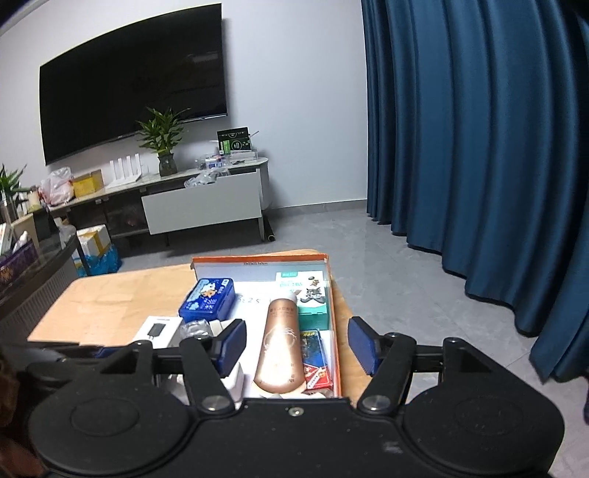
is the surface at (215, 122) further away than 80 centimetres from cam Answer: yes
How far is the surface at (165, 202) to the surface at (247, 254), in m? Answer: 0.518 metres or so.
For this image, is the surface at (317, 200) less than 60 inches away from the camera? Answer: no
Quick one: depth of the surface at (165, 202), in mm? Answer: Close to 1258 millimetres.
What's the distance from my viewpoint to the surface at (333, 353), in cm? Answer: About 27.3 centimetres from the camera.
